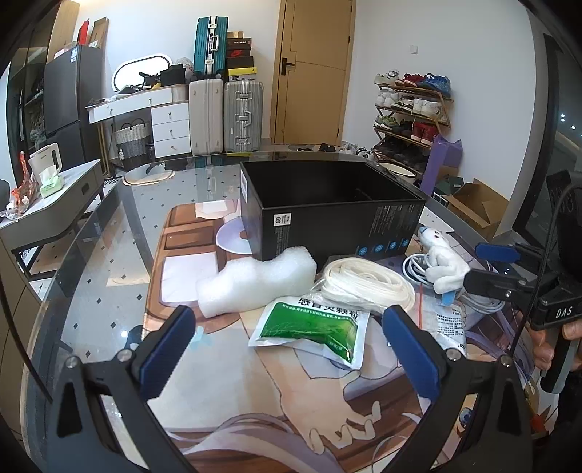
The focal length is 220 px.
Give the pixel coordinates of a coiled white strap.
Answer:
[367,284]

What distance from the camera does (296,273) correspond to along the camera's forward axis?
0.168m

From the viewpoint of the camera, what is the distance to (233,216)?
284 mm

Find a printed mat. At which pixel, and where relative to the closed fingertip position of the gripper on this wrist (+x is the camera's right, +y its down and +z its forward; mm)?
(276, 393), offset (-8, 62, -11)

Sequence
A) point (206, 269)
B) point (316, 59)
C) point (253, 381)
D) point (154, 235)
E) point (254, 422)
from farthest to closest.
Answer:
point (316, 59) → point (154, 235) → point (206, 269) → point (253, 381) → point (254, 422)

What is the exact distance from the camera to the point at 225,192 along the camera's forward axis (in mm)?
351

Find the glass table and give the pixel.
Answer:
(109,233)

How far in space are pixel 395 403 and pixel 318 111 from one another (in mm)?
2800

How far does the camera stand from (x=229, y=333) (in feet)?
0.501

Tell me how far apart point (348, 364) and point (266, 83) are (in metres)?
2.577

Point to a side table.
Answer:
(55, 204)

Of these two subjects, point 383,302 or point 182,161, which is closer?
point 383,302

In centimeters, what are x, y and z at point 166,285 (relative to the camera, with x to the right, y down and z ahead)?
(-11.4, 4.0, 18.1)

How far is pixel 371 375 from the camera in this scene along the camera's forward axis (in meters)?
0.131

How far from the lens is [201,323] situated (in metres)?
0.156

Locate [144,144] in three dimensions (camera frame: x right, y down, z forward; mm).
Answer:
(-1329, -893, 1581)

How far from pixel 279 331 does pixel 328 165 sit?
216 mm

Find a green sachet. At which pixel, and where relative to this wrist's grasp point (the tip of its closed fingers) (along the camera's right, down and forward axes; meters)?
(313, 328), offset (0.017, 0.026, 0.018)

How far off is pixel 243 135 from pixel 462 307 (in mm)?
2008

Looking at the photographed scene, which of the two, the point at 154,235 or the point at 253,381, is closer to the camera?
the point at 253,381

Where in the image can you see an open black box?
[327, 204]

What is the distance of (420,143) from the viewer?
1.315 meters

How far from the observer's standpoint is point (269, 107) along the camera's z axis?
214.6cm
